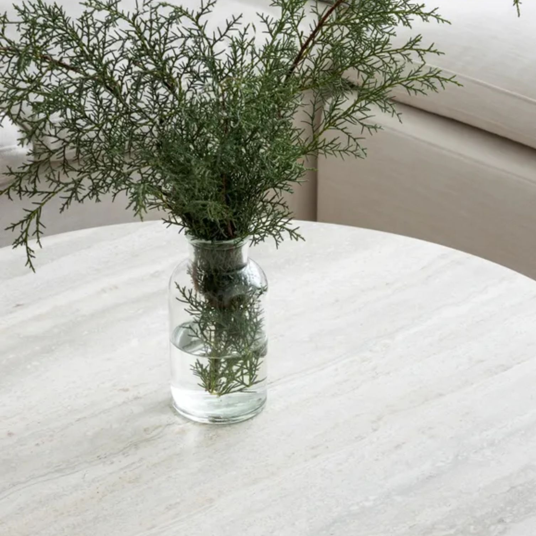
the vase rim range from camera (centimeters)	195
the glass vase at (218, 333) camera depth (centimeters)	202
the vase neck observed depth (centimeters)	198
the surface at (366, 366) range from camera (centimeters)	217
